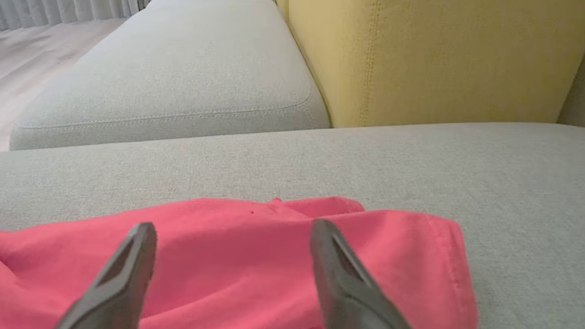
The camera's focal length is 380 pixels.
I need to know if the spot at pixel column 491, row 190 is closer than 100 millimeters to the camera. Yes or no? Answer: No
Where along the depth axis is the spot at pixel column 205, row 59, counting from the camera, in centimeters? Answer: 73.7 centimeters, roughly.
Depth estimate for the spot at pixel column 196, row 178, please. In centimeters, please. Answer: Estimated at 34.6 centimeters.
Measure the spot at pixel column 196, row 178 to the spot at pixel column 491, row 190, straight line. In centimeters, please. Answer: About 25.0 centimeters, straight-line.
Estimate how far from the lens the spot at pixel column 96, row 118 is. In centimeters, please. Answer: It's roughly 59.5 centimeters from the lens.
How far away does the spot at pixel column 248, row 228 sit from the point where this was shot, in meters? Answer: 0.205 meters or so.
